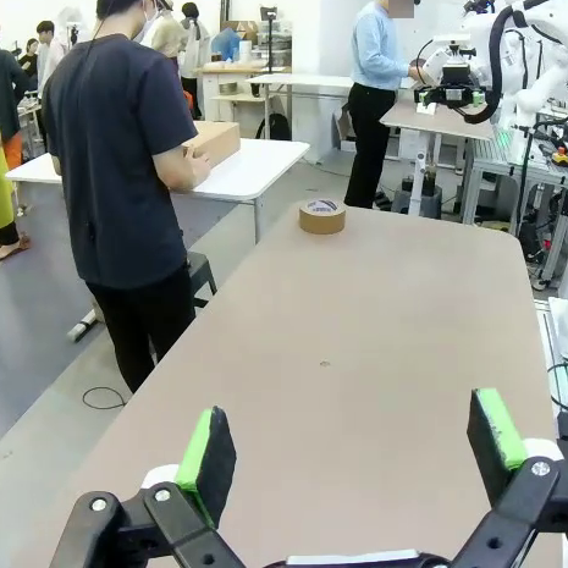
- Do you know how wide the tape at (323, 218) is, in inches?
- about 4.1 in
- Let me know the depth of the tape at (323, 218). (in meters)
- about 0.986 m
